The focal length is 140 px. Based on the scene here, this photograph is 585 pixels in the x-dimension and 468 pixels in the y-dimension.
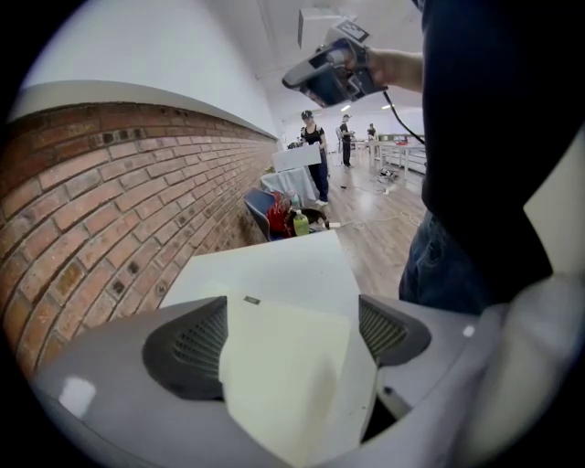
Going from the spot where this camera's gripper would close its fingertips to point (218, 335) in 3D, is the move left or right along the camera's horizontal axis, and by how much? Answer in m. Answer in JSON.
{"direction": "left", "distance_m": 0.054}

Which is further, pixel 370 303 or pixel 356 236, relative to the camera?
pixel 356 236

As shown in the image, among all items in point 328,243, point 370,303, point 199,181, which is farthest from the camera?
point 199,181

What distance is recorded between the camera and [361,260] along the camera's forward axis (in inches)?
47.38

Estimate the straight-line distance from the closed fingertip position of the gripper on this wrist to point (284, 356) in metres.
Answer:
0.182

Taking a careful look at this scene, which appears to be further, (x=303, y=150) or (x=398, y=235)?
(x=303, y=150)

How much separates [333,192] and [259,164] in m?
1.472

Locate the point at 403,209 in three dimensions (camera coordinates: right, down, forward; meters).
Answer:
(1.573, -0.330, 1.686)

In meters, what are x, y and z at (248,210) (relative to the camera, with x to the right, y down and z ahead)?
(-0.445, -0.205, 1.246)

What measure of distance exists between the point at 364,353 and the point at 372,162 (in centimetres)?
493.7

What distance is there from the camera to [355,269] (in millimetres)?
1140

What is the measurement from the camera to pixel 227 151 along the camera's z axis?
987mm

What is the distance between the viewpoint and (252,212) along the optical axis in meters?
0.899

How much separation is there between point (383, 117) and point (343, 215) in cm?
506.1

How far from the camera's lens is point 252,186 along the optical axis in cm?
147.0

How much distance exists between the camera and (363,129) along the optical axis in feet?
13.030

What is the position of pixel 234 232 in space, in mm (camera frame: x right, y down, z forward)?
(-438, 2, 939)

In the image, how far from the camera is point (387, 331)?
51 mm

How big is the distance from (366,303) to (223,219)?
0.922 m

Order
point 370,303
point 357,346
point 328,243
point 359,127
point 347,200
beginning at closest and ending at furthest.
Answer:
point 370,303, point 357,346, point 328,243, point 347,200, point 359,127

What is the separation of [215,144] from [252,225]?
0.756 m

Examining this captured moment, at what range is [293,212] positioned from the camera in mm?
969

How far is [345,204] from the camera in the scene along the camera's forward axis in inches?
83.03

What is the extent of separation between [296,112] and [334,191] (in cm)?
342.9

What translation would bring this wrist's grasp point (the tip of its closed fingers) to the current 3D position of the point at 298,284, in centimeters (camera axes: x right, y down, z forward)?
(-0.1, 7.1, 20.3)

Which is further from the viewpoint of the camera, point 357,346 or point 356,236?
point 356,236

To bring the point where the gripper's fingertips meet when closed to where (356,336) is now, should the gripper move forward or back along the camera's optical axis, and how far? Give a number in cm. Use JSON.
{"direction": "forward", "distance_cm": 8.3}
